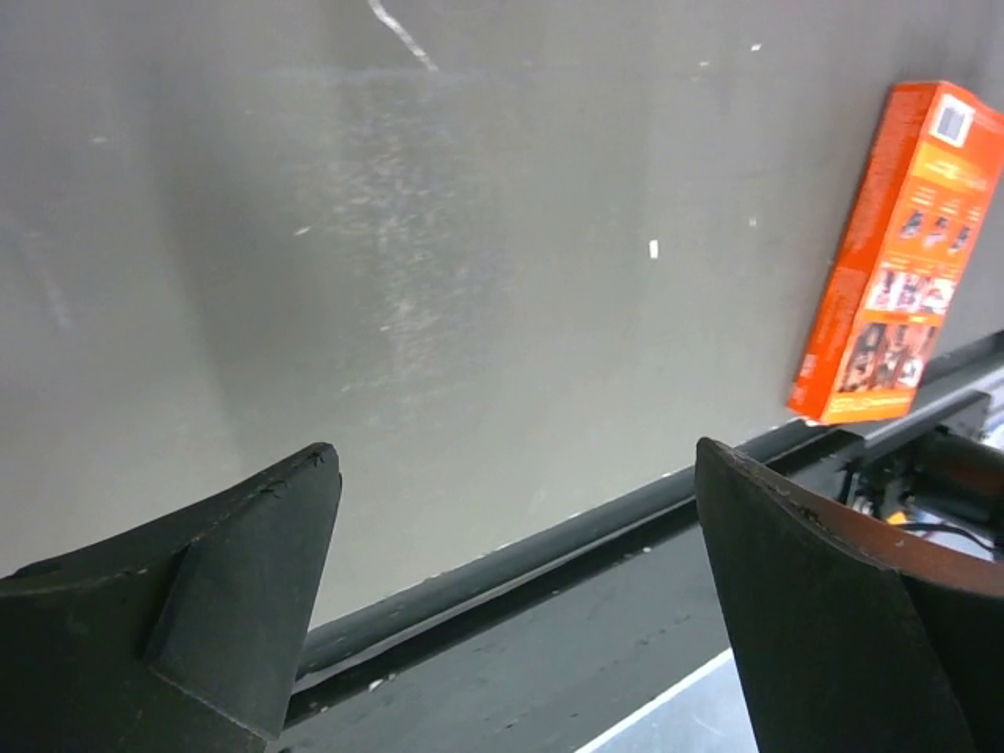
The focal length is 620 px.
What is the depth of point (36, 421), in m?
0.155
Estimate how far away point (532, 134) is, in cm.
20.4
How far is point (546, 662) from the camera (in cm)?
30.0
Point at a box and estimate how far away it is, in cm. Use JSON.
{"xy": [935, 157], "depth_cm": 29.8}
